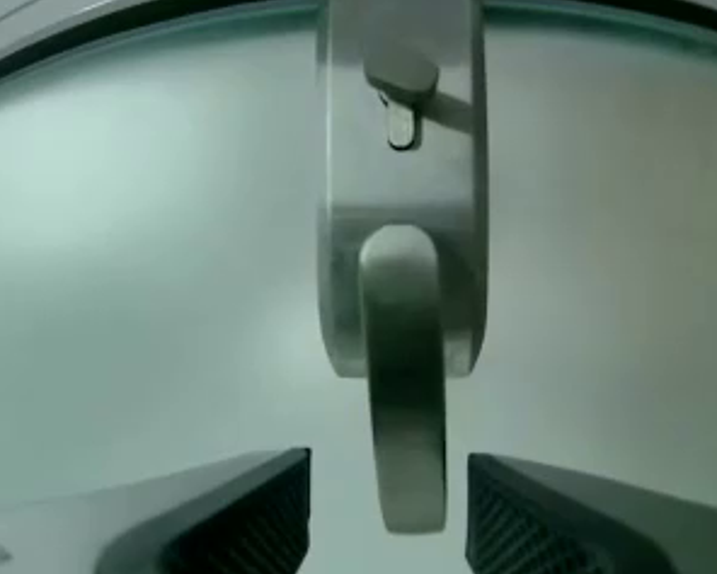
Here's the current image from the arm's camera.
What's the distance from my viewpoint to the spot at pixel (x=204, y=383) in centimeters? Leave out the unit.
17.6
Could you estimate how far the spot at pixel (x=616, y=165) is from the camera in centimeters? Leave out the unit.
13.6
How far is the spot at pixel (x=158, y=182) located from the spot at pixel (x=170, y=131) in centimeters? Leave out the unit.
2.6
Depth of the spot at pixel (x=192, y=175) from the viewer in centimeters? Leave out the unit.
16.3
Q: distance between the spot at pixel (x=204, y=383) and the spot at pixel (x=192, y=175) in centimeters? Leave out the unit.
10.2
